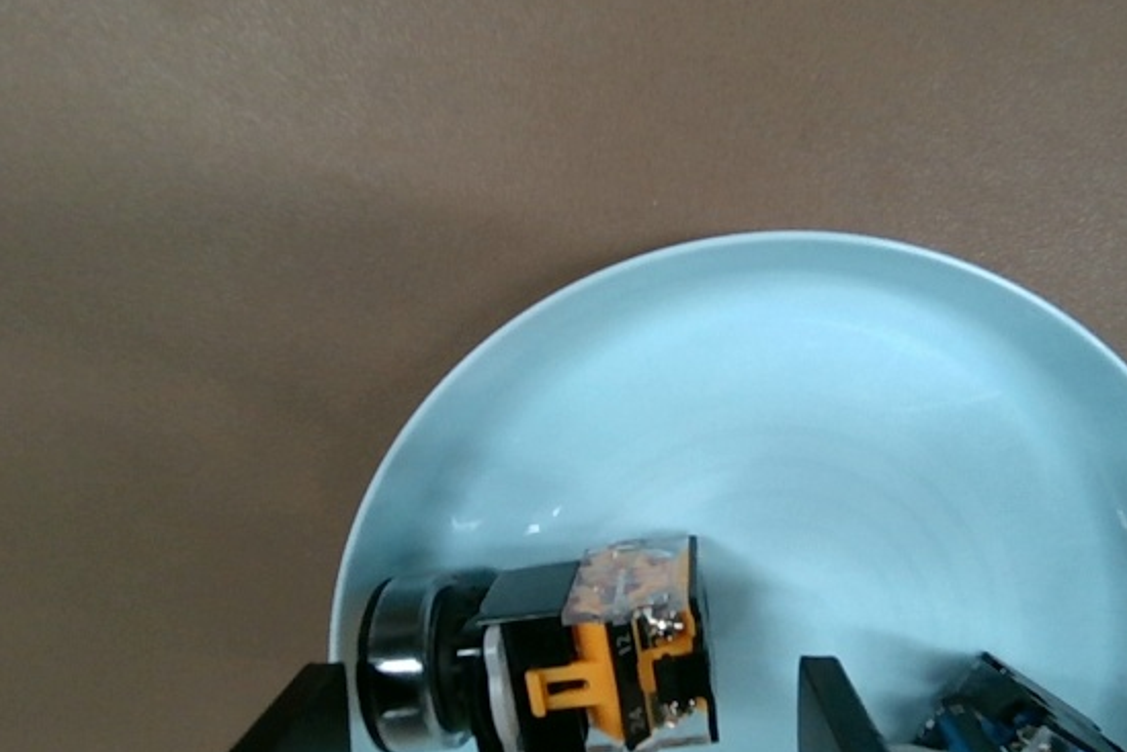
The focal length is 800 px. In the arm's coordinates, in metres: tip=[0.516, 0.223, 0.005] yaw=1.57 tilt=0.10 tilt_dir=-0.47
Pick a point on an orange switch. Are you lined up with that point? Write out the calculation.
Orange switch: pixel (560, 675)
Where the gripper would land: (577, 678)
Offset right in the image: about -0.001 m
Offset up in the image: about 0.012 m
Image right, in the arm's axes = (cos(yaw), sin(yaw)) = (cos(1.57), sin(1.57)) = (0.001, 1.000)
Image up, in the arm's axes = (-sin(yaw), cos(yaw)) = (-1.000, 0.001)
Move = offset right * image right + offset up * image up = -0.001 * (0.001, 1.000) + 0.012 * (-1.000, 0.001) = (-0.012, -0.001) m
Goal = tip + move = (0.516, 0.223) + (-0.012, -0.001) = (0.504, 0.222) m
Distance to move = sqrt((-0.012)^2 + (-0.001)^2) = 0.012 m
Lined up (within 0.02 m)? 0.012 < 0.02, so yes
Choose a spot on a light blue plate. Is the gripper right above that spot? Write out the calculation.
Light blue plate: pixel (826, 410)
Where the gripper would land: (577, 678)
Offset right in the image: about 0.053 m
Offset up in the image: about 0.053 m
Image right, in the arm's axes = (cos(yaw), sin(yaw)) = (cos(1.57), sin(1.57)) = (0.001, 1.000)
Image up, in the arm's axes = (-sin(yaw), cos(yaw)) = (-1.000, 0.001)
Move = offset right * image right + offset up * image up = 0.053 * (0.001, 1.000) + 0.053 * (-1.000, 0.001) = (-0.053, 0.053) m
Goal = tip + move = (0.516, 0.223) + (-0.053, 0.053) = (0.463, 0.276) m
Distance to move = sqrt((-0.053)^2 + 0.053^2) = 0.075 m
Lined up (within 0.02 m)? 0.075 >= 0.02, so no
